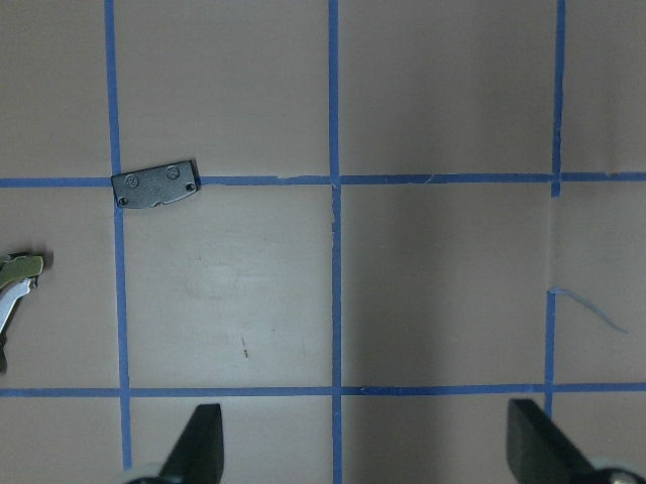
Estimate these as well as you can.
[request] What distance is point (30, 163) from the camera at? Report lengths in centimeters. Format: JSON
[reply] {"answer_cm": 51.1}
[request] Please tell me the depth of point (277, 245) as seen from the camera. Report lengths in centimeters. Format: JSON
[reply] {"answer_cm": 52.0}
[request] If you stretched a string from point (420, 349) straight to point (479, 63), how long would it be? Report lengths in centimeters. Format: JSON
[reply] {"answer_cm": 32.1}
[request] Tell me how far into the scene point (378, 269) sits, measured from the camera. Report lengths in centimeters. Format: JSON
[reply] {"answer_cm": 52.2}
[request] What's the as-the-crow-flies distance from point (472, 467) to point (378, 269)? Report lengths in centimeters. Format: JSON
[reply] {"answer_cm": 25.7}
